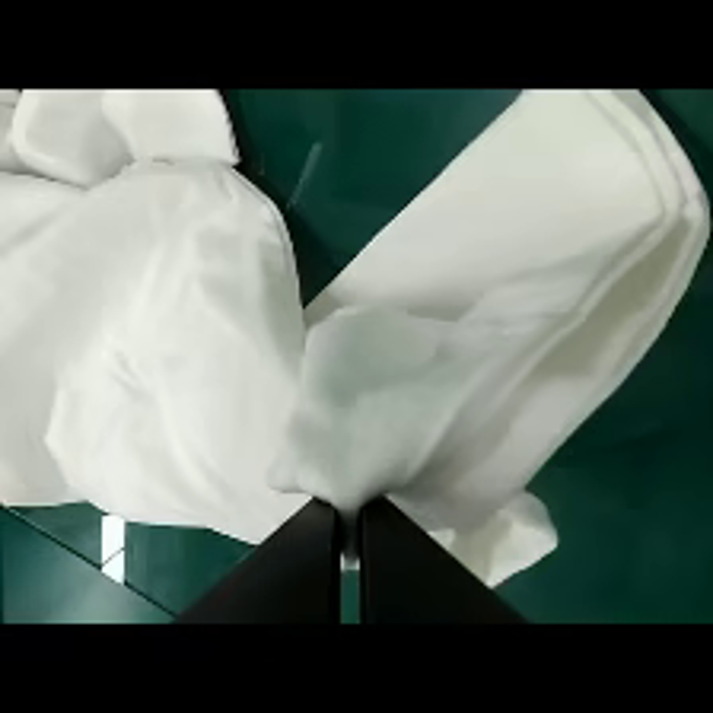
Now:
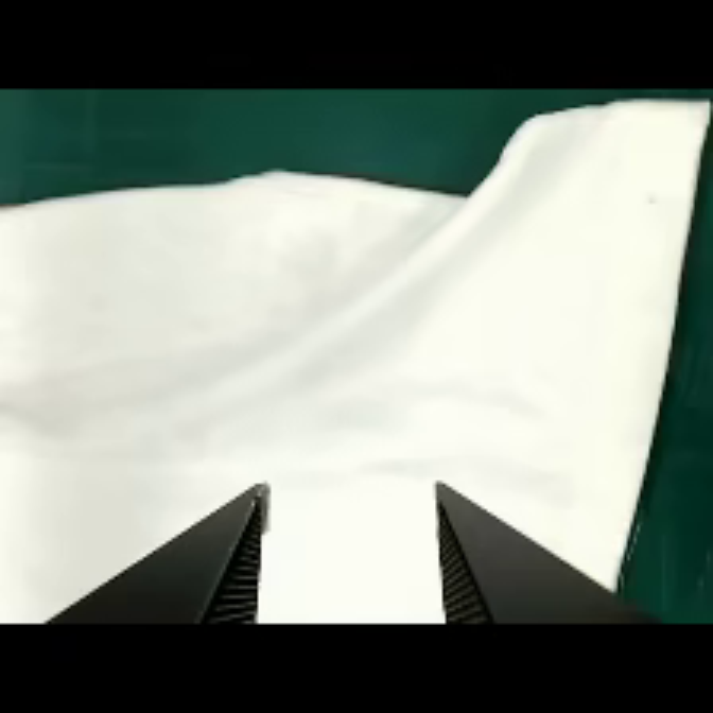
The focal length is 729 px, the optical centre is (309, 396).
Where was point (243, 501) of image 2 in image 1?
on the gripper
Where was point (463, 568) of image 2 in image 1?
on the gripper
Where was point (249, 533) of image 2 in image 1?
on the gripper
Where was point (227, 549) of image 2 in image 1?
on the gripper
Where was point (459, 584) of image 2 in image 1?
on the gripper
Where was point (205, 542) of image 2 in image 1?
on the gripper
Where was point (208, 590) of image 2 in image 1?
on the gripper
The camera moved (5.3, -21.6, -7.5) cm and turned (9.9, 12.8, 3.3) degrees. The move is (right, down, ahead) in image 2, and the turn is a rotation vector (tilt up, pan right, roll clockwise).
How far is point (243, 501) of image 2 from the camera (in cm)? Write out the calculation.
In image 1: it moves with the camera, so can't triangulate
Depth by eye ≈ 15.7 cm
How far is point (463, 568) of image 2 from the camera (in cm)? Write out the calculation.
In image 1: it moves with the camera, so can't triangulate
Depth by eye ≈ 13.6 cm
